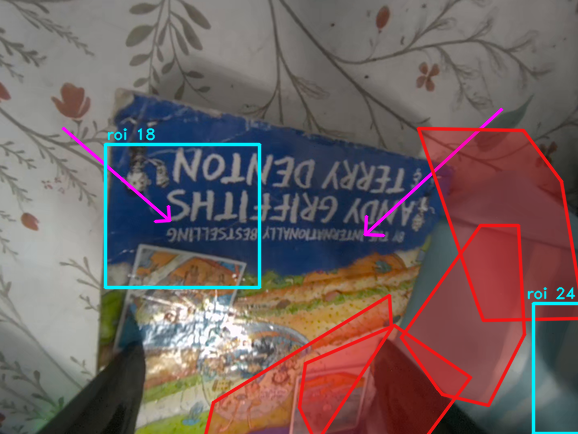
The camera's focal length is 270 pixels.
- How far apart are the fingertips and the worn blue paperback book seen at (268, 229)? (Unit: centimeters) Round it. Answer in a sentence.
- The gap is 4 cm.
